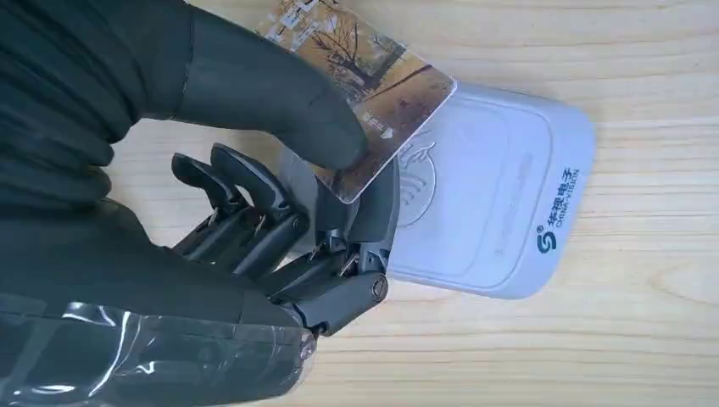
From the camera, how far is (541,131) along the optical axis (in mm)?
167

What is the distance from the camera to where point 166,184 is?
0.20m

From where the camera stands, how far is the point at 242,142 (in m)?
0.19

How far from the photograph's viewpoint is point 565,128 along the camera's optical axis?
0.17 metres

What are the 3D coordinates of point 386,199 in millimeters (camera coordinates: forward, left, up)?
(125, -9, 2)

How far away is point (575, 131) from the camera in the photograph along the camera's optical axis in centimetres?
16.7

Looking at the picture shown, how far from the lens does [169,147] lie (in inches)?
7.66

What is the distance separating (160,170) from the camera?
0.649 ft

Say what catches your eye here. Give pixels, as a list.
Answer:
- white card reader (499,196)

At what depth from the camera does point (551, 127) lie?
166 millimetres
